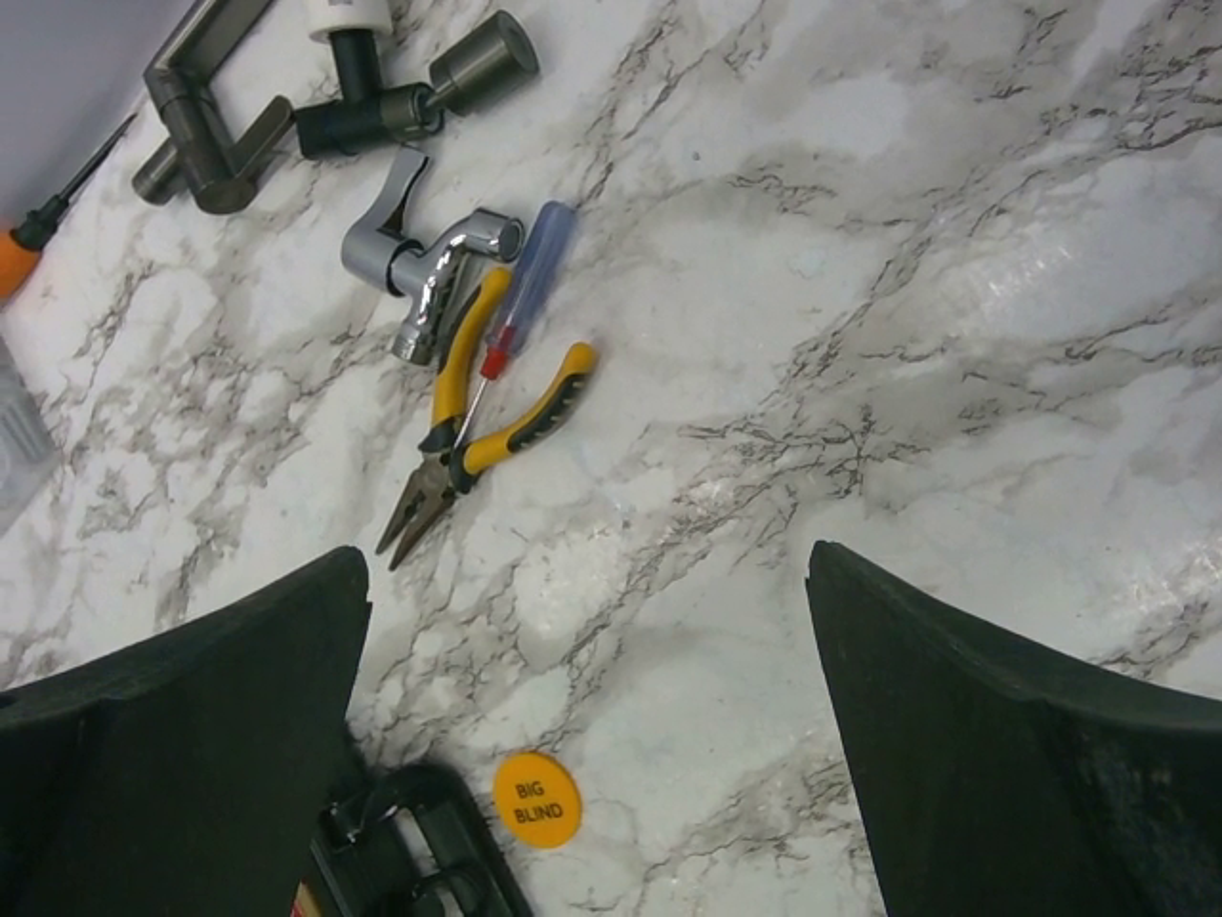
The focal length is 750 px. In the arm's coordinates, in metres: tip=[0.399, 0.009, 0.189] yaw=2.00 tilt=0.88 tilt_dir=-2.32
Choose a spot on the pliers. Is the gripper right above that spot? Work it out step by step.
Pliers: at (501, 447)
Spot straight below the gripper: (785, 481)
Gap right in the picture ≈ -0.126 m
Gap up in the picture ≈ 0.014 m
Picture right, in the arm's axes = (cos(yaw), sin(yaw)) = (cos(2.00), sin(2.00)) = (-0.416, 0.909)
Picture up, in the arm's axes = (-sin(yaw), cos(yaw)) = (-0.909, -0.416)
Move = gap right × picture right + gap up × picture up = -0.126 × (-0.416, 0.909) + 0.014 × (-0.909, -0.416) = (0.040, -0.120) m
Target = tip + move = (0.399, 0.009) + (0.040, -0.120) = (0.439, -0.111) m
Distance to move = √(0.040² + (-0.120)²) = 0.126 m
Lined up (within 0.02 m)? 0.126 ≥ 0.02, so no
